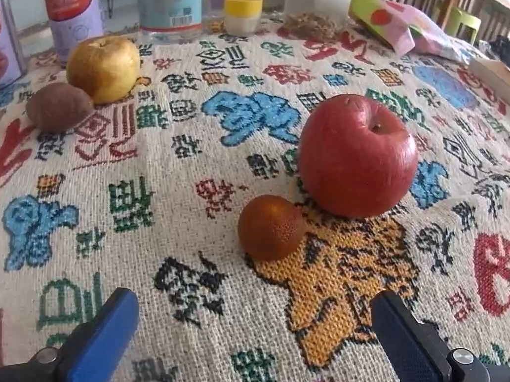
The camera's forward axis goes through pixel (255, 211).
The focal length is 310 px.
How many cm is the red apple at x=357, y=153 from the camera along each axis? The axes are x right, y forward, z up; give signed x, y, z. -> (4.6, 12.9, 2.4)
